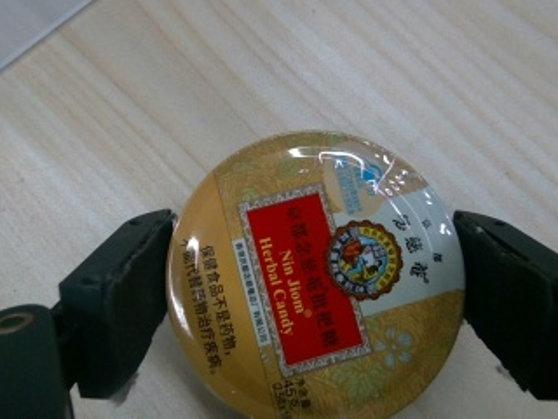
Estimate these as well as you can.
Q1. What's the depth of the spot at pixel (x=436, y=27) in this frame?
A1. 12.5 cm.

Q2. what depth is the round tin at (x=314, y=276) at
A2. 7.9 cm.

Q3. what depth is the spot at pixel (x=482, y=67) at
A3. 12.2 cm.

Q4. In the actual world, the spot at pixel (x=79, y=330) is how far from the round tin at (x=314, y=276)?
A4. 4.4 cm.

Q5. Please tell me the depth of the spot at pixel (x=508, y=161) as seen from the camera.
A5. 11.7 cm.

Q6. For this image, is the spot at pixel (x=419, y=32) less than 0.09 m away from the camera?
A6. No.

